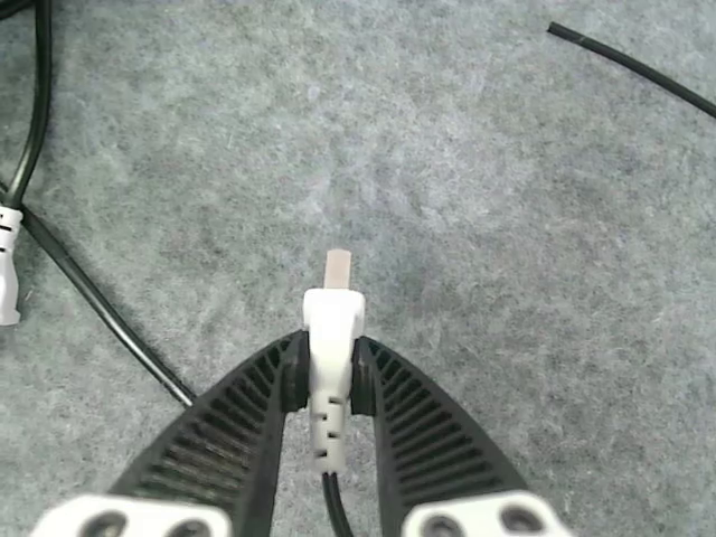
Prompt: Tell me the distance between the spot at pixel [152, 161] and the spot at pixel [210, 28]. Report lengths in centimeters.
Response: 5.8

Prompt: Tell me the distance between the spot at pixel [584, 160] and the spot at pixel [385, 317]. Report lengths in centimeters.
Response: 10.7

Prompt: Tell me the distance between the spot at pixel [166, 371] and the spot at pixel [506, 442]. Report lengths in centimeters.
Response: 12.8

